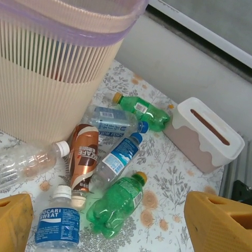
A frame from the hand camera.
Query: How far to the side of the end effector does the Pocari Sweat at (57, 225) lie?
Result: 71 mm to the left
Query: which way in the cam pic up or down so the jaws face the Pocari Sweat at (57, 225)
Result: down
Query: What's the along-axis gap between the gripper tips and the Pocari Sweat at (57, 225)?
Result: 135 mm
